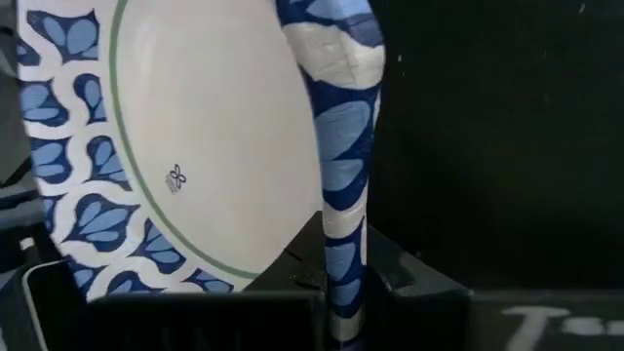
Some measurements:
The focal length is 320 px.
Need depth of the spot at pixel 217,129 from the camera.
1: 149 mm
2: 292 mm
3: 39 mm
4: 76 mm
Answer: 1
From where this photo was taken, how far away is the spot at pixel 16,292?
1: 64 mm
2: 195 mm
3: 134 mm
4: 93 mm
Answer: 3
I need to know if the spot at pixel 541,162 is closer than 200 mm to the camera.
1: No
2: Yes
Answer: 2
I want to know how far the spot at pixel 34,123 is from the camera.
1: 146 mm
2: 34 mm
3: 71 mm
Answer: 1
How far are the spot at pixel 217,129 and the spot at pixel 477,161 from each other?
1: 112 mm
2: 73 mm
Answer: 1
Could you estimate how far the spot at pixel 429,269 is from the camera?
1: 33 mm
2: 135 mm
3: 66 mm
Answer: 3
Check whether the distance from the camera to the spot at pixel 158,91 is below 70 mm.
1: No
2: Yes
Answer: 1
